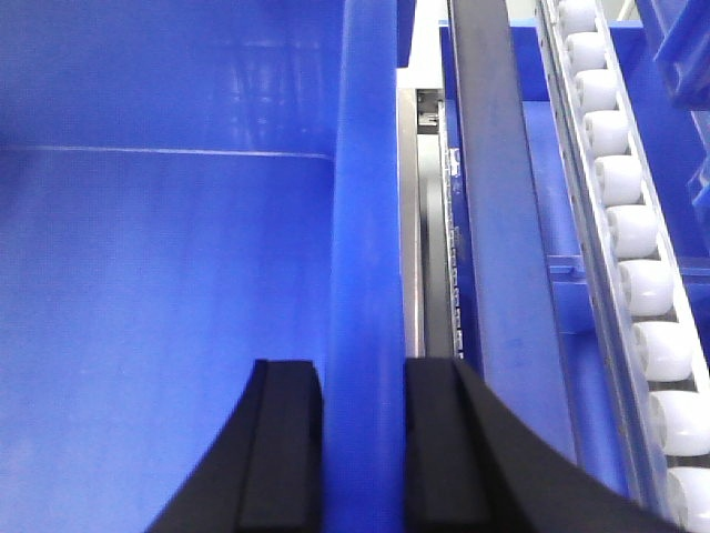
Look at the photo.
Looking at this photo, what's the depth of the rollers at column 621, row 229?
=> 31 cm
1.4 cm: is the rollers at column 621, row 229 wider than that?
=> yes
